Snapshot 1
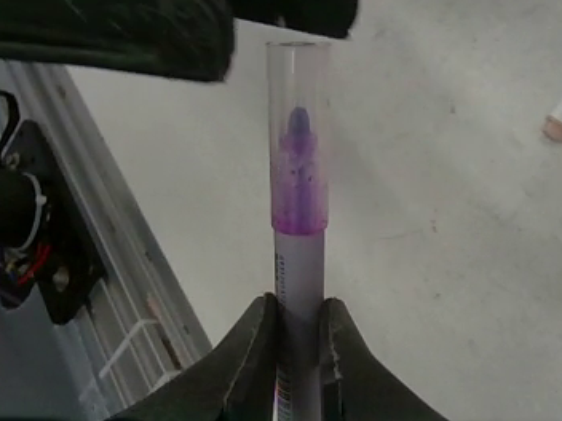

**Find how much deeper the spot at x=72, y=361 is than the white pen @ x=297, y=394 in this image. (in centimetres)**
35.2 cm

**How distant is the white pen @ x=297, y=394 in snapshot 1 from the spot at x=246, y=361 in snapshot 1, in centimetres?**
4.4 cm

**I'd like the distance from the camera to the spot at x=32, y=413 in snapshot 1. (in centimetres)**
52.1 cm

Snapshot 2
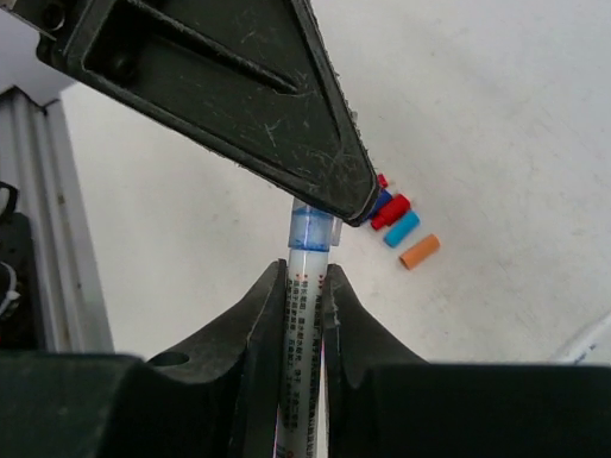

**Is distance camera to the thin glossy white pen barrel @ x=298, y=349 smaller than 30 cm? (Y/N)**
Y

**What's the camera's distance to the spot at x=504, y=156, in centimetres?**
36.8 cm

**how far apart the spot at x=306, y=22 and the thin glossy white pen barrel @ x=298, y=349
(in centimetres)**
8.6 cm

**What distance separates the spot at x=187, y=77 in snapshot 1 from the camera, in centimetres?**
11.9 cm

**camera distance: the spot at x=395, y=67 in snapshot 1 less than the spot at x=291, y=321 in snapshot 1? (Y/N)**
N

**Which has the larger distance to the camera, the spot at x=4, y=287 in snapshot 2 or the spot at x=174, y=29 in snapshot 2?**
the spot at x=4, y=287 in snapshot 2

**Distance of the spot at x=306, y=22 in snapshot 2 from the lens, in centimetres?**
11.8 cm

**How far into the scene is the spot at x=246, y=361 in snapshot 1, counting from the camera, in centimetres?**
10.2 cm

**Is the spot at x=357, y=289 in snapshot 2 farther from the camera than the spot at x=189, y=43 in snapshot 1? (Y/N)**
Y

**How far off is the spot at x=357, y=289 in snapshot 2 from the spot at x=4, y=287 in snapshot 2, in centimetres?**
31.6 cm

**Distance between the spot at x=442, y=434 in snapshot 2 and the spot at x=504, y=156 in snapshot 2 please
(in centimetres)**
37.7 cm

